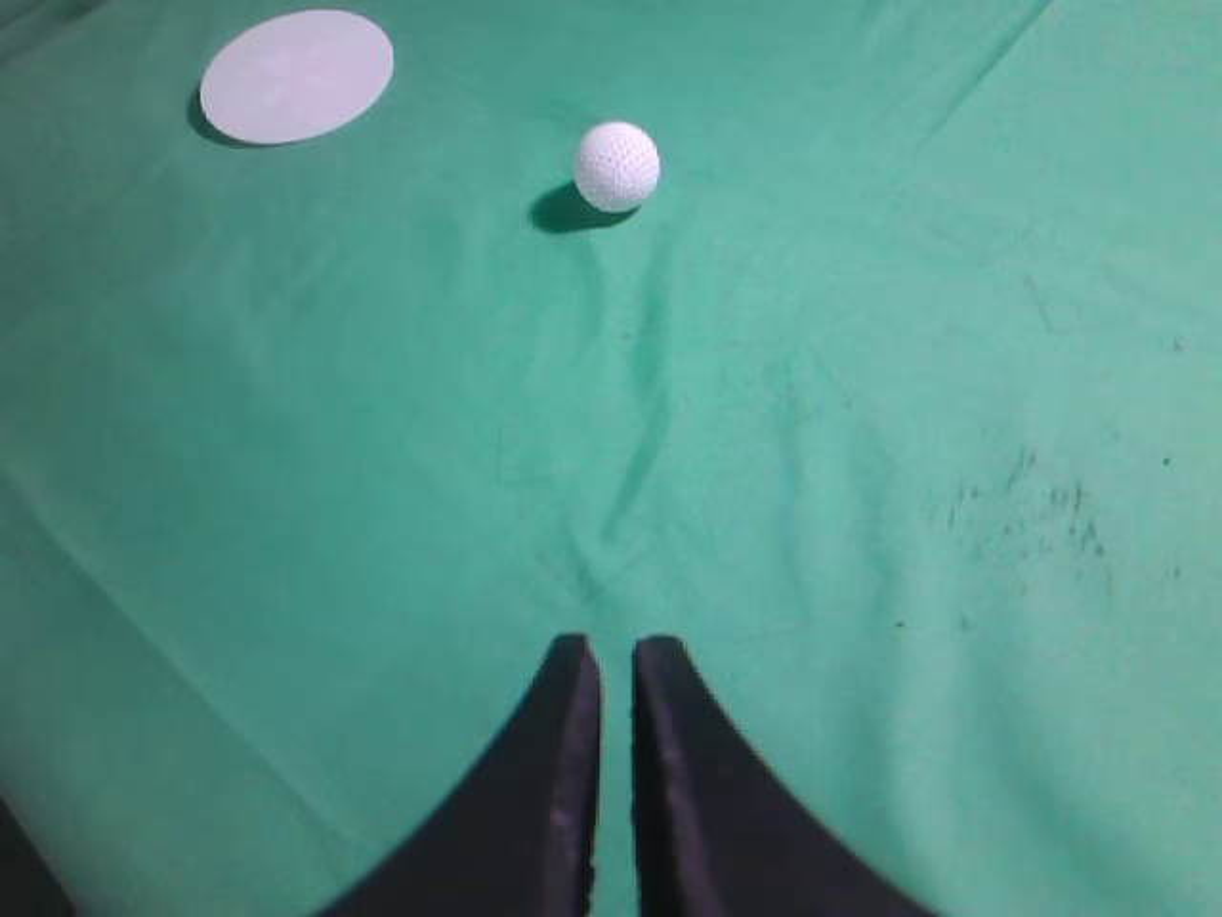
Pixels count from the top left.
1. Planning a pinch grasp: is the white dimpled ball narrower than the 2 centimeters finger gap?
nope
2. Compare the depth of the white dimpled ball and the round white plate; which is closer to the camera?
The white dimpled ball, by the look of it.
3. Between the white dimpled ball seen at 617,157 and the round white plate seen at 294,77, how far is it? Report lengths in centimeters.
Roughly 26.4 centimeters.
